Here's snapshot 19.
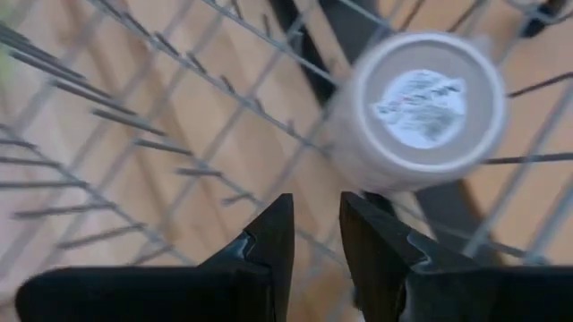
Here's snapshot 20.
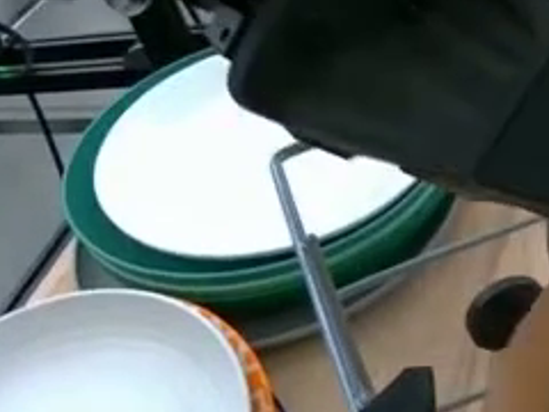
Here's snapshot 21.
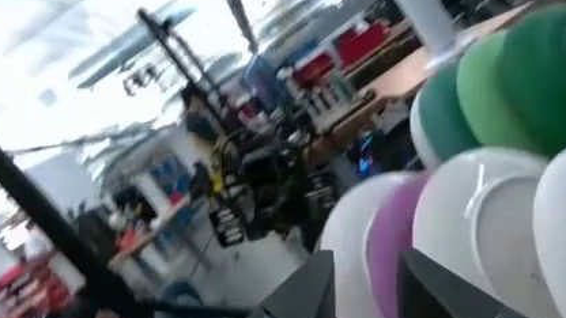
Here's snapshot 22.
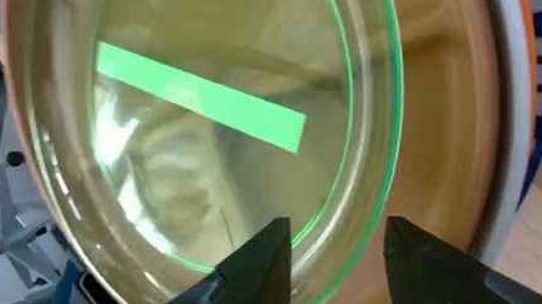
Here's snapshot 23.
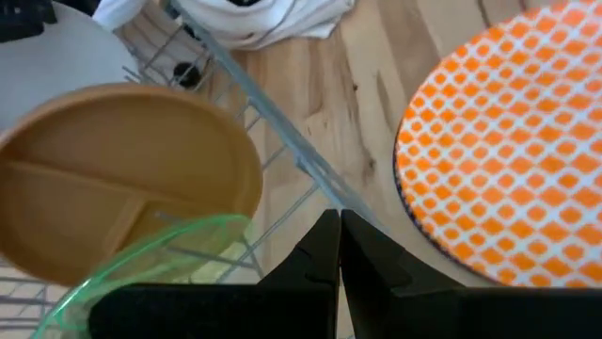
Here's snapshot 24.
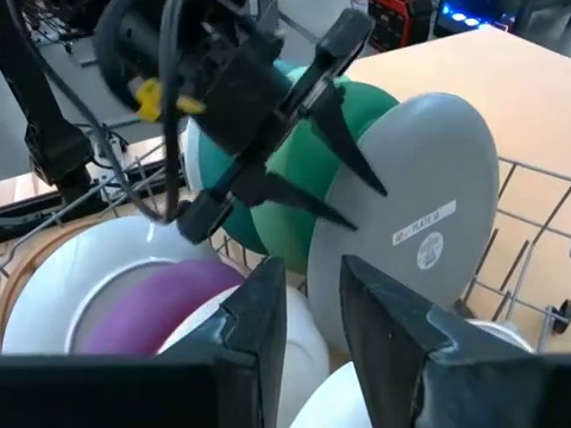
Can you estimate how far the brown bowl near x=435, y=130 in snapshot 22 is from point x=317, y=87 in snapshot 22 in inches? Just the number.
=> 1.5
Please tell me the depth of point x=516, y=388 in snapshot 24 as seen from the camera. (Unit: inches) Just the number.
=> 1.6
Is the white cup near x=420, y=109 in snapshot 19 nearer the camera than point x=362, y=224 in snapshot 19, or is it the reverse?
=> point x=362, y=224 in snapshot 19
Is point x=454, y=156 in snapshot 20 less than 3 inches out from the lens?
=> Nope.
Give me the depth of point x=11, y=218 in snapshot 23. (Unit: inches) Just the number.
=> 7.7
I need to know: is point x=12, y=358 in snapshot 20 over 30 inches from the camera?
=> Nope.
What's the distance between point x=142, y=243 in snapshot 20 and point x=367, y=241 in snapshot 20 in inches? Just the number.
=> 5.1
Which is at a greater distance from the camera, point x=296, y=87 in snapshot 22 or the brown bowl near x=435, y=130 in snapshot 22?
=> point x=296, y=87 in snapshot 22
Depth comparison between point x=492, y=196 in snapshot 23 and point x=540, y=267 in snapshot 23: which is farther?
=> point x=492, y=196 in snapshot 23
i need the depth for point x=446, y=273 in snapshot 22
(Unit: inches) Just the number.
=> 2.7
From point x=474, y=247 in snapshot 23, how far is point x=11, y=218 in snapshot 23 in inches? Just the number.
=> 12.0
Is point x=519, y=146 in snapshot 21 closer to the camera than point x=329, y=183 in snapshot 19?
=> Nope.
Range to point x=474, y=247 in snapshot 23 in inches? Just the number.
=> 7.9
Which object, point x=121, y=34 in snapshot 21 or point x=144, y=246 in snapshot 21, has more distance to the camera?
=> point x=121, y=34 in snapshot 21
